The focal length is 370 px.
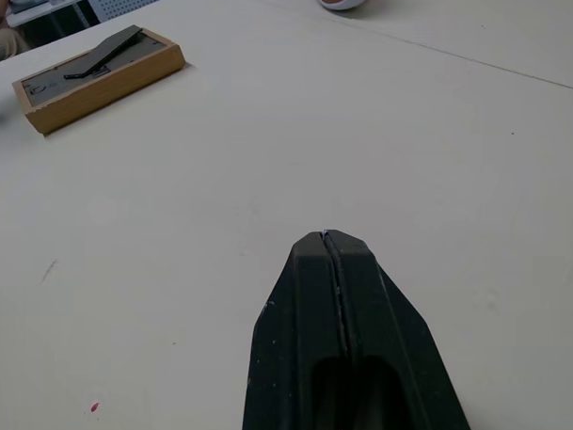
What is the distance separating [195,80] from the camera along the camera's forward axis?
37.5 cm

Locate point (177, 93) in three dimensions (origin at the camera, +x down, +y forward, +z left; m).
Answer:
(-0.120, 0.362, 0.107)

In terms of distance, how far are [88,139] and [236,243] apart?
212 mm

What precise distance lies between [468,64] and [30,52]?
63.0 centimetres

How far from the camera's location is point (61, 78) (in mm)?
396

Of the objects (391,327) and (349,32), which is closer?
(391,327)

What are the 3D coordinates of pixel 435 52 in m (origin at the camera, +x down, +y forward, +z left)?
(-0.144, 0.320, -0.131)

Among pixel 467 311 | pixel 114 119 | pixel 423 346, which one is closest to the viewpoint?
pixel 423 346

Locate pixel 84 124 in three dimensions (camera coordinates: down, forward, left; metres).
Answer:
(-0.088, 0.355, 0.196)

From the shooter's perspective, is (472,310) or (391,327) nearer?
(391,327)

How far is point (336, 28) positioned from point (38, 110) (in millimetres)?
311

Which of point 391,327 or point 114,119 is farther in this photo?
point 114,119

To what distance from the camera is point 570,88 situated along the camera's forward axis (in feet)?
0.82

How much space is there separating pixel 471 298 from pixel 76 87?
0.39 metres

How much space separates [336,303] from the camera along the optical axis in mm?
66

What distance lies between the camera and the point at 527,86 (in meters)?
0.26

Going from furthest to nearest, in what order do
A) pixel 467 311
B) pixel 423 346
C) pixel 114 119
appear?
pixel 114 119
pixel 467 311
pixel 423 346

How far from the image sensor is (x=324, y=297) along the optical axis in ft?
0.22

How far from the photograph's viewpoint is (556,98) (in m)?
0.25

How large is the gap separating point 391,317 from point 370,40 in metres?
0.36

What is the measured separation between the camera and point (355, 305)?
0.06 metres

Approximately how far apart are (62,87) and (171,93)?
4.60 inches

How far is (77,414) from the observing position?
160 millimetres
